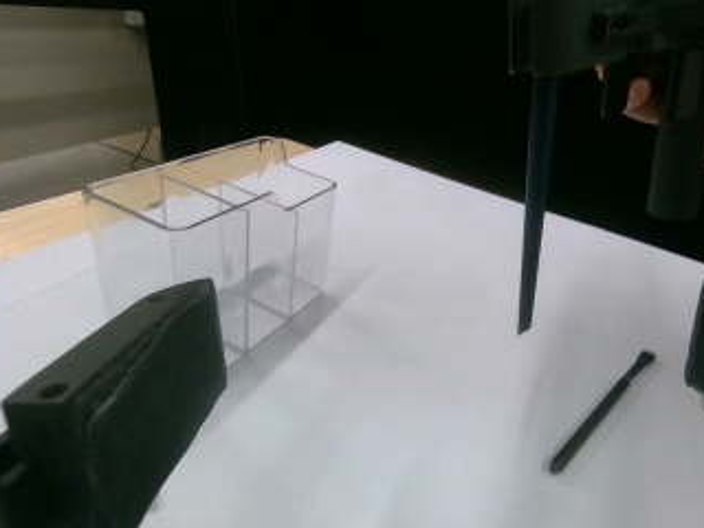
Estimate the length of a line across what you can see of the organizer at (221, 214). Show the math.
Actual size ~ 13.0 cm
Edge pixels: (104, 289), (331, 227)
Apparent size = sqrt((331 - 104)**2 + (289 - 227)**2) = 235 px
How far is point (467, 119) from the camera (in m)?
0.876
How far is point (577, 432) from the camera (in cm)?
27.4
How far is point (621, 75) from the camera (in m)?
0.178
